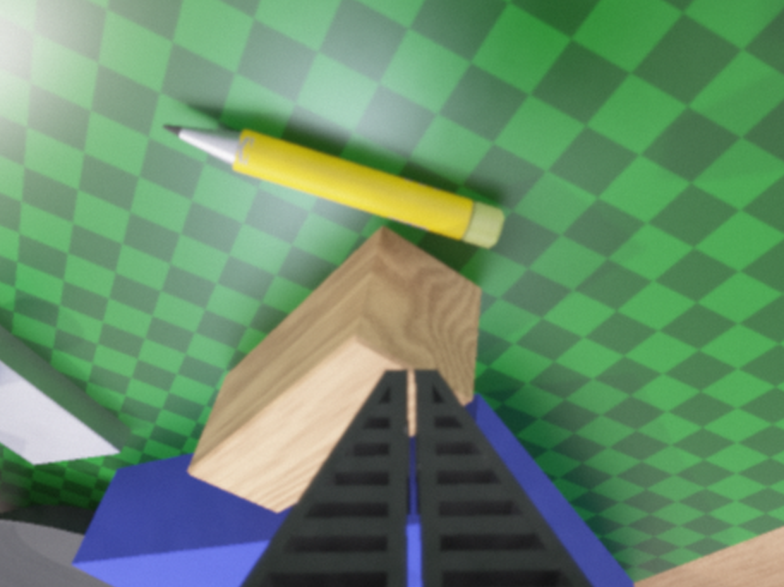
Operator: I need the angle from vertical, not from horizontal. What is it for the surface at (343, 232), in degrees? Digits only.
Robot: 90
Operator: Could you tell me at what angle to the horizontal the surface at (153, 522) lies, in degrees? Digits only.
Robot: 90
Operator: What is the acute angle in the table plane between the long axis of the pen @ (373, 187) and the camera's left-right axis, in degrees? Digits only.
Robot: 15
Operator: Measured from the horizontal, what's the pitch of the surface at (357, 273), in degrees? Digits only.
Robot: 90
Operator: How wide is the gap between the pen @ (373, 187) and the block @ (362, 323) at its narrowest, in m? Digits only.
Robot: 0.009
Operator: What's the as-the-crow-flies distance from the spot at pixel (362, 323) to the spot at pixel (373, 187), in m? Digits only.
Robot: 0.033
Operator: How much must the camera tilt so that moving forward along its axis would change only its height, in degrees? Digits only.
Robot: 49
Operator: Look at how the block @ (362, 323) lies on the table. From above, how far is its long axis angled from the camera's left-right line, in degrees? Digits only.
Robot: 54
